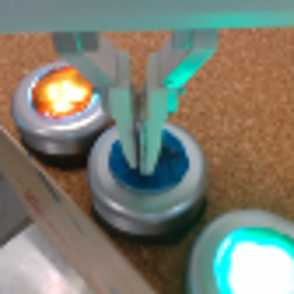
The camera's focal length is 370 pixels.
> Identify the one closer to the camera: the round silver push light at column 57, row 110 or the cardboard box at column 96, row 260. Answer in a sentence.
From the camera's viewpoint, the closer of the round silver push light at column 57, row 110 and the cardboard box at column 96, row 260 is the round silver push light.
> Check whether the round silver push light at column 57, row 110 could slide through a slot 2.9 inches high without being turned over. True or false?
true
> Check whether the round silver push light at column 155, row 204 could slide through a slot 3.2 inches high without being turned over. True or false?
true
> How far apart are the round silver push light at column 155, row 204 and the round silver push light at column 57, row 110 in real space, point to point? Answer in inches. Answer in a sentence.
The distance from the round silver push light at column 155, row 204 to the round silver push light at column 57, row 110 is 3.4 inches.
